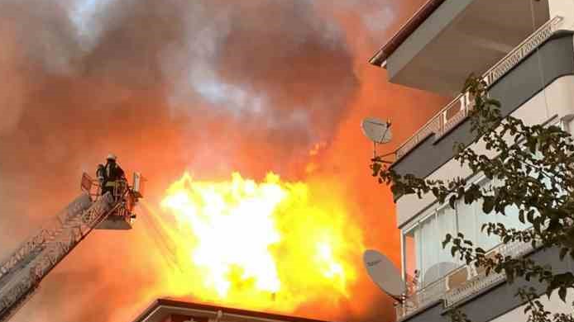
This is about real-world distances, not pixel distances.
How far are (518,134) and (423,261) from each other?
11939 mm

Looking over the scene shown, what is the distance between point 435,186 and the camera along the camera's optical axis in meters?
10.7

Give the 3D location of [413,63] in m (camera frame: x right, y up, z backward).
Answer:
(2.76, 2.12, -23.24)

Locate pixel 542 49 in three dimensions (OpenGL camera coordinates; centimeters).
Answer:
(431, 187, -1792)

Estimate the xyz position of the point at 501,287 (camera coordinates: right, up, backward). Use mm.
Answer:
(3517, -2078, -17324)

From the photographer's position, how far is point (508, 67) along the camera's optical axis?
18.9m

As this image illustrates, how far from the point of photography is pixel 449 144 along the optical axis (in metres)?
20.0

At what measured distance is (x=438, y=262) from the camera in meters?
19.8

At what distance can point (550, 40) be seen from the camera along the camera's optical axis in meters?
17.9

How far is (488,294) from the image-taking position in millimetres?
17732

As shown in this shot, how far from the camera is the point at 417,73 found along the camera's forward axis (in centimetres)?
2372

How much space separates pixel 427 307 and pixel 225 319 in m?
16.0

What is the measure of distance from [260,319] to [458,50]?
15050mm

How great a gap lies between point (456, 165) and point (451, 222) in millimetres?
1156

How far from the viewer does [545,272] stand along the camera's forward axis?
849cm

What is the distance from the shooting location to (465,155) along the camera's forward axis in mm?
9110

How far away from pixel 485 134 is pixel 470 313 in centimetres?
987

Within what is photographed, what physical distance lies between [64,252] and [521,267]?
64.9ft
